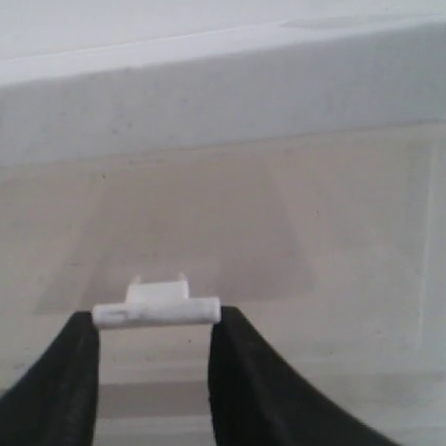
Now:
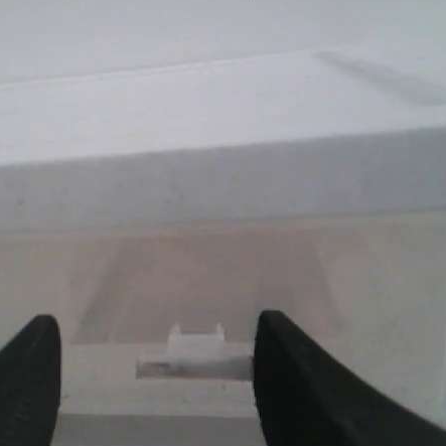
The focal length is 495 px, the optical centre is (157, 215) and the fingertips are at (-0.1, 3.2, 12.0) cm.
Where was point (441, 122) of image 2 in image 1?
[413, 25]
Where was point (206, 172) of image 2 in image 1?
[155, 94]
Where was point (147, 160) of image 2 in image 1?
[87, 82]
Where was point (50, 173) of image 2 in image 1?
out of view
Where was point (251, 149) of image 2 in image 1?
[203, 64]
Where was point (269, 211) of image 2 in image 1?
[226, 138]
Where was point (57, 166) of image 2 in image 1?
out of view
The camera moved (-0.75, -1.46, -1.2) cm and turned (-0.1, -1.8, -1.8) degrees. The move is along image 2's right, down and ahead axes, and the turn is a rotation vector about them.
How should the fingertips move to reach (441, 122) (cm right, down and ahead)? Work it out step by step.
Same point in image 1: (413, 25)
Lens distortion: small
With the camera's turn undone = (413, 25) rotated by (0.1, 1.8, 1.8) degrees = (439, 29)
Disparity in y = 29 - 122 = -93 px
Pixels from centre = 29 - 215 = -186 px
Depth = (focal length · move down - pixels from centre · move ahead) / disparity = (495 · (-1.46) - (-186) · (-1.2)) / (-93) = (-722.7 - 223.2) / (-93) = -945.9 / (-93) = 10.2 cm
Right of the camera = (x - centre x) · depth / focal length = (441 - 157) · 10.2 / 495 = 5.9 cm
Down from the camera = (y - centre y) · depth / focal length = (122 - 215) · 10.2 / 495 = -1.9 cm
Offset = (right, down, depth) - fingertips = (5.9, -1.9, 10.2) - (-0.1, 3.2, 12.0) = (6.0, -5.1, -1.8) cm
Between the fingers? no
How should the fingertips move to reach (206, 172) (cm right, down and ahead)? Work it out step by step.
Same point in image 1: (155, 94)
Lens distortion: small
With the camera's turn undone = (155, 94) rotated by (0.1, 1.8, 1.8) degrees = (174, 93)
Disparity in y = 93 - 172 = -79 px
Pixels from centre = 93 - 215 = -122 px
Depth = (focal length · move down - pixels from centre · move ahead) / disparity = (495 · (-1.46) - (-122) · (-1.2)) / (-79) = (-722.7 - 146.4) / (-79) = -869.1 / (-79) = 11.0 cm
Right of the camera = (x - centre x) · depth / focal length = (206 - 157) · 11.0 / 495 = 1.1 cm
Down from the camera = (y - centre y) · depth / focal length = (172 - 215) · 11.0 / 495 = -1.0 cm
Offset = (right, down, depth) - fingertips = (1.1, -1.0, 11.0) - (-0.1, 3.2, 12.0) = (1.2, -4.2, -1.0) cm
Between the fingers? no
